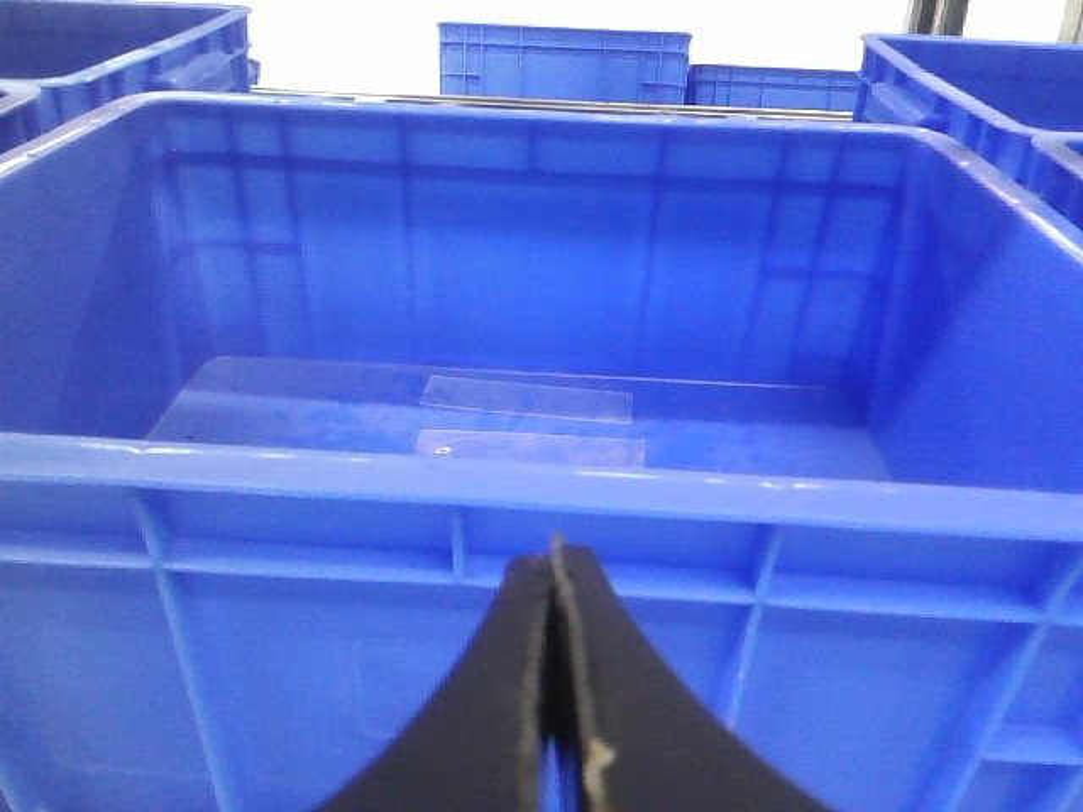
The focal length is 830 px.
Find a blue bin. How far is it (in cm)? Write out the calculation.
Position in the image: (486, 60)
Opposite edges: (441, 58), (686, 69)
Apparent span = √((686 − 441)² + (69 − 58)²) = 245 px
Actual span ≈ 41.6 cm
Depth = focal length × actual span ÷ apparent span = 830 × 41.6 ÷ 245 = 140.9 cm
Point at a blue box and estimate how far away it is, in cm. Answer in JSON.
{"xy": [728, 85], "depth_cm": 172.5}
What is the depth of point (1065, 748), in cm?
21.7
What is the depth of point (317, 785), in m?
0.239
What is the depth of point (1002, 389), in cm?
34.5
